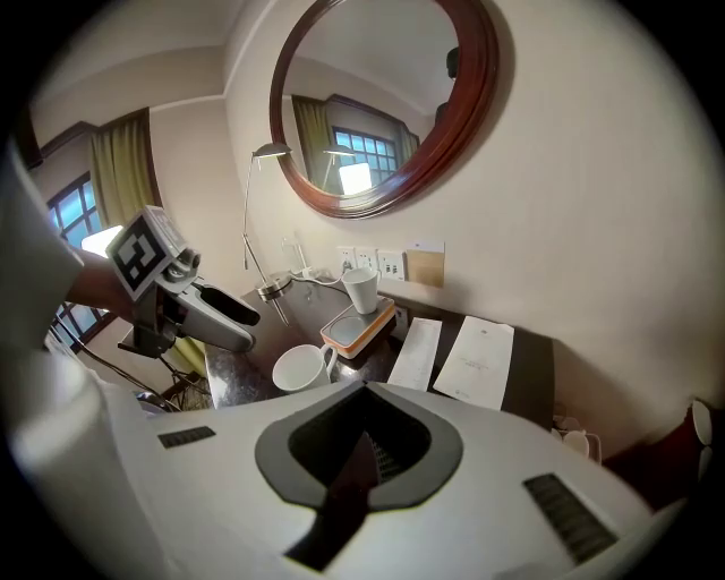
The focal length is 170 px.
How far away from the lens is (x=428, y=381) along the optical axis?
0.271 metres

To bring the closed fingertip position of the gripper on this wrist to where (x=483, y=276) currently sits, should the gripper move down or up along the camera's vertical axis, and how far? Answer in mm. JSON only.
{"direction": "up", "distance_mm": 89}

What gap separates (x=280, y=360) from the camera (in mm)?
250

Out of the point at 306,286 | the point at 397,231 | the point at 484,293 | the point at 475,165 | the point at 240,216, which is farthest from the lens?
the point at 240,216

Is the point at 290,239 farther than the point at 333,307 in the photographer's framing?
Yes

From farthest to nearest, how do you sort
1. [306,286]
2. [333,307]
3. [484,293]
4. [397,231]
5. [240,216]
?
[240,216]
[306,286]
[333,307]
[397,231]
[484,293]

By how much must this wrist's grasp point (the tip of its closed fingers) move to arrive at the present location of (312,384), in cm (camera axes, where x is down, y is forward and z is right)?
(7.2, 10.5, -6.5)

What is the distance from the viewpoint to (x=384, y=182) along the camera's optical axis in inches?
14.05

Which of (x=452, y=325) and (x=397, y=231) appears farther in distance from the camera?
(x=397, y=231)

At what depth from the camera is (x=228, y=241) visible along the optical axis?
1.071 meters

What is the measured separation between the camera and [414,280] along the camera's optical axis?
1.523 ft

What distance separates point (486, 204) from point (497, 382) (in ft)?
1.058

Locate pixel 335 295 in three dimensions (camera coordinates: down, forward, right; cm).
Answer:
(0.7, 60.6, -10.5)

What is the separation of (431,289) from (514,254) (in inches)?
8.63

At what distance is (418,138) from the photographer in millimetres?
263

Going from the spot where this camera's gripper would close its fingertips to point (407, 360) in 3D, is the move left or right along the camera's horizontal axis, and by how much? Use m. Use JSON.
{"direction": "right", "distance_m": 0.090}

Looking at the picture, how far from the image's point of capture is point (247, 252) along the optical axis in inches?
46.51

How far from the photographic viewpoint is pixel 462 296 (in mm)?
385

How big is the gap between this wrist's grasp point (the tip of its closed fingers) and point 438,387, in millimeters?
226

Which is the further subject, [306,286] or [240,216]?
[240,216]

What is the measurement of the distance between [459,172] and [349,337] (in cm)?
40.1

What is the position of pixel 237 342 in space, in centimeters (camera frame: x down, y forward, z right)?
(4.9, 14.2, -12.6)

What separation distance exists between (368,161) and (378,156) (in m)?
0.033

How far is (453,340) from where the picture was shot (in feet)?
1.091

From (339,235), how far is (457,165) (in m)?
0.419

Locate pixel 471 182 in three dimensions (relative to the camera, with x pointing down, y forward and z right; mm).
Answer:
(-209, 259, 203)

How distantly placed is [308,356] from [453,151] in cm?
44.5
